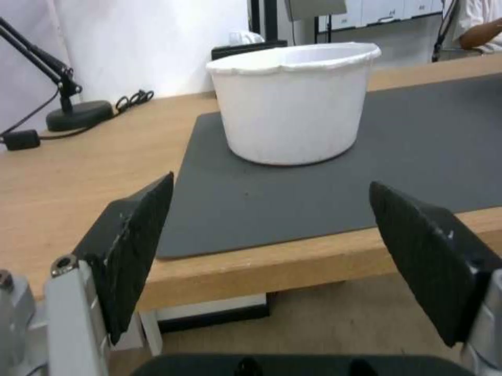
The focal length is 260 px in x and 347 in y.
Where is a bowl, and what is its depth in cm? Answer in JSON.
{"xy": [293, 105], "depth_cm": 28.9}
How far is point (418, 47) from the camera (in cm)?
296.5
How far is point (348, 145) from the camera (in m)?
0.34
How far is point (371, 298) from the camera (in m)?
1.18
